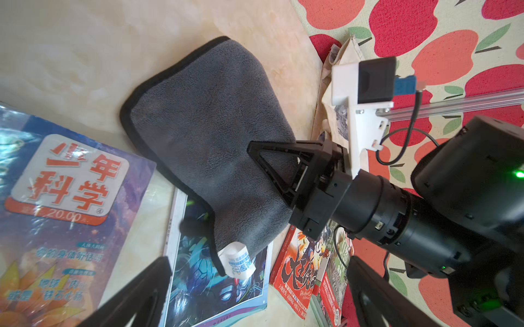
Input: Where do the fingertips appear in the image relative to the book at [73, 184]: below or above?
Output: below
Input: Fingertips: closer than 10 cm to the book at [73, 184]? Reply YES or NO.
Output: NO
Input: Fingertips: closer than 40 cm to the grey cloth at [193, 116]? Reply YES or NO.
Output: YES
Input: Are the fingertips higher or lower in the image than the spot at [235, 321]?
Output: higher
